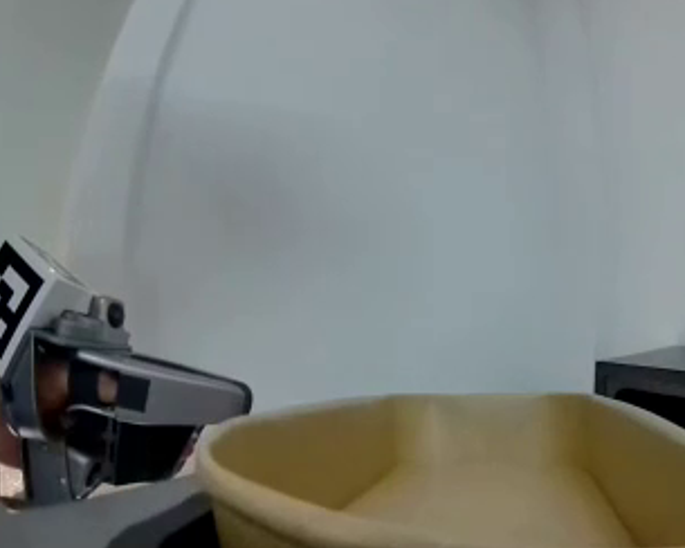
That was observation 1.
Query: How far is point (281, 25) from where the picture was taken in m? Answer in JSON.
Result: {"answer_m": 0.652}
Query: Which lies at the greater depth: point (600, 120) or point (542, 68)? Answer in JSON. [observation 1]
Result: {"answer": "point (542, 68)"}
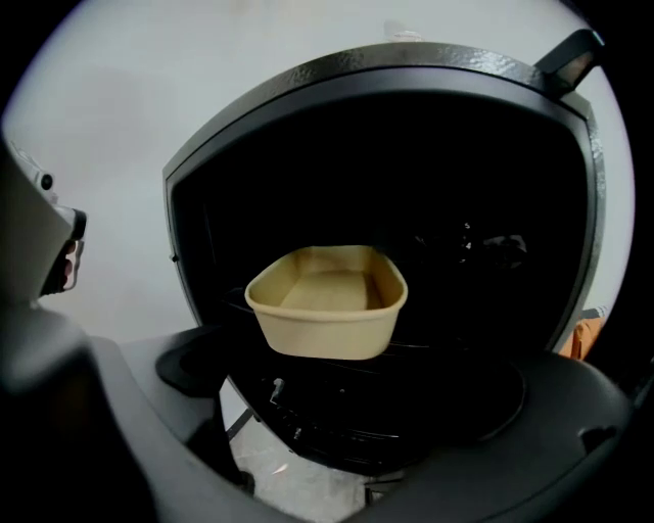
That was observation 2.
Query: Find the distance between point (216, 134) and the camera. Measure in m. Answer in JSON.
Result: {"answer_m": 0.076}
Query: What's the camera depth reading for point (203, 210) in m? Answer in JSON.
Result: {"answer_m": 0.157}
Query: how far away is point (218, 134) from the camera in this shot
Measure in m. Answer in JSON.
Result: {"answer_m": 0.075}
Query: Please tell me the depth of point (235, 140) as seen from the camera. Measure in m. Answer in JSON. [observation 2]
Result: {"answer_m": 0.073}
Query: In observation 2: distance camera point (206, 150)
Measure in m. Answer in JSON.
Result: {"answer_m": 0.082}
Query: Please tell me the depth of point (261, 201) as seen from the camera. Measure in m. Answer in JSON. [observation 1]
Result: {"answer_m": 0.615}
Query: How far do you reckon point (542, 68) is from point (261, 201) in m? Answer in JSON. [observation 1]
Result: {"answer_m": 0.909}
